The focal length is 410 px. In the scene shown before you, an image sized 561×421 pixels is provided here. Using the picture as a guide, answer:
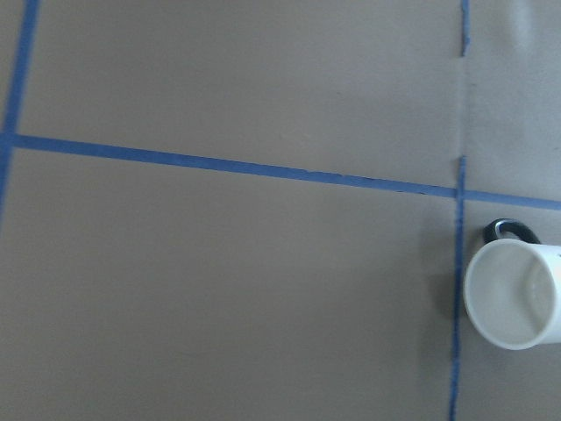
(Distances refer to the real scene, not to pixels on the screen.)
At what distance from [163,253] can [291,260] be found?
10.7cm

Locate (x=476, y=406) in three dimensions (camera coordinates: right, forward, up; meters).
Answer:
(0.200, 0.415, -0.199)

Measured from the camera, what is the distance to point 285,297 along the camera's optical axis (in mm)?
345

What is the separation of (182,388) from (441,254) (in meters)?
0.277

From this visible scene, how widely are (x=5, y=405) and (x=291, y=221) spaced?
0.239 m

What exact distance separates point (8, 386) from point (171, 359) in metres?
0.104

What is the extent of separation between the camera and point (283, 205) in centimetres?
35.0

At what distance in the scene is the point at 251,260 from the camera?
13.19 inches

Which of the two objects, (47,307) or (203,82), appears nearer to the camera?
(47,307)

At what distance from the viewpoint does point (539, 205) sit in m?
0.482

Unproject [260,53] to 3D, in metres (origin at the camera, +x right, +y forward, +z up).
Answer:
(-0.017, 0.350, 0.136)

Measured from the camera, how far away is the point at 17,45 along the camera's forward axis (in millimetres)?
278

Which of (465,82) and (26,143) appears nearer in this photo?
(26,143)

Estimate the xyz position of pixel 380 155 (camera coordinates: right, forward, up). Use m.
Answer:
(0.097, 0.394, 0.055)

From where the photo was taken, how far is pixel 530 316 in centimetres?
37.5

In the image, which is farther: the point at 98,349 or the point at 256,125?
the point at 256,125

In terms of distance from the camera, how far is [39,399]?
27.0 cm

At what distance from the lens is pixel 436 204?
1.372 feet

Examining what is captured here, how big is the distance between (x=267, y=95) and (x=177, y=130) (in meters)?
0.085

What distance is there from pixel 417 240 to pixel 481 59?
226mm

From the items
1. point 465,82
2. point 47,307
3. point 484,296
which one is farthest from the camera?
point 465,82

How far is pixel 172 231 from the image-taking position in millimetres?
312

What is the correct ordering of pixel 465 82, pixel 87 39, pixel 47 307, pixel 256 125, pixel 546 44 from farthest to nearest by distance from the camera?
pixel 546 44 > pixel 465 82 > pixel 256 125 > pixel 87 39 > pixel 47 307
